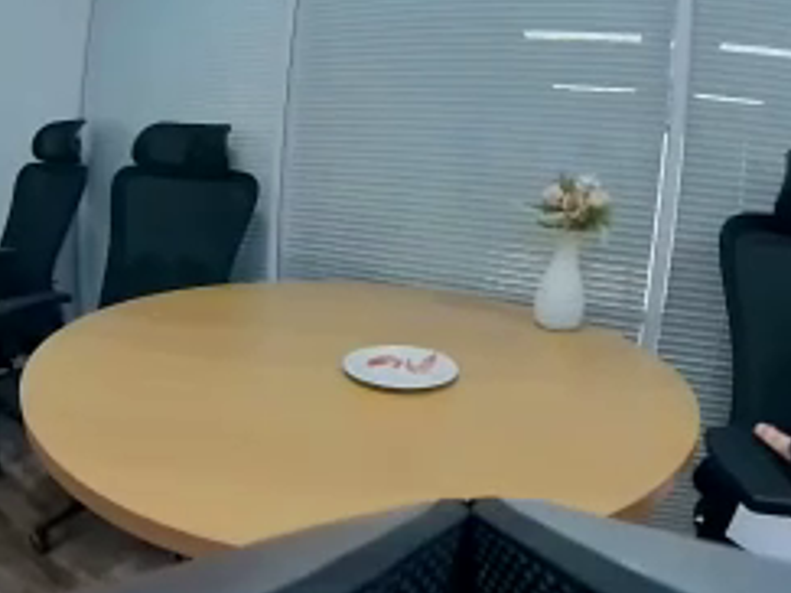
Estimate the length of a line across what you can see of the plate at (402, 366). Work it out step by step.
Physical size ≈ 15.2 cm
Opposite edges: (343, 369), (457, 369)
Apparent size = 457 − 343 = 114 px
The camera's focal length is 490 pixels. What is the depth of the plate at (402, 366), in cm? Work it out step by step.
Distance = focal length × physical size ÷ apparent size = 490 × 15.2 ÷ 114 = 65.3 cm
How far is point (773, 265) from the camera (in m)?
0.86
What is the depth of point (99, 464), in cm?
34.3
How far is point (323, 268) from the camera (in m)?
1.39
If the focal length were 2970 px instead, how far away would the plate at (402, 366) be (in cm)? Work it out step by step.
Distance = focal length × physical size ÷ apparent size = 2970 × 15.2 ÷ 114 = 396.0 cm
